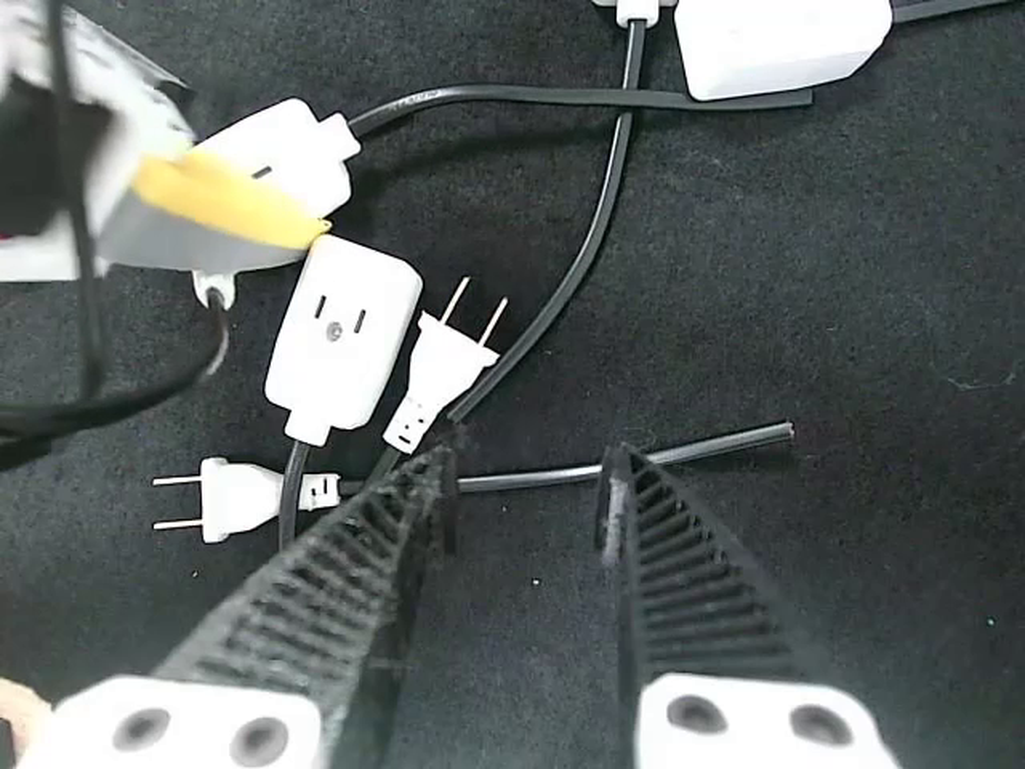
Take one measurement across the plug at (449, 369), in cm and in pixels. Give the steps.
Real size ≈ 1.9 cm
Edges: (410, 357), (476, 378)
Size in pixels = √((476 − 410)² + (378 − 357)²) = 69 px
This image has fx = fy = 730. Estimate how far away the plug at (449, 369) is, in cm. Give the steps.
Depth = focal length × real size ÷ size in pixels = 730 × 1.9 ÷ 69 = 20.1 cm
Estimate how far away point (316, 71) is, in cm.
22.0
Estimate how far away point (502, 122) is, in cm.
21.3
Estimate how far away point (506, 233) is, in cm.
21.1
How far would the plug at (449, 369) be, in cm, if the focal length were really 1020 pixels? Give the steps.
Depth = focal length × real size ÷ size in pixels = 1020 × 1.9 ÷ 69 = 28.1 cm
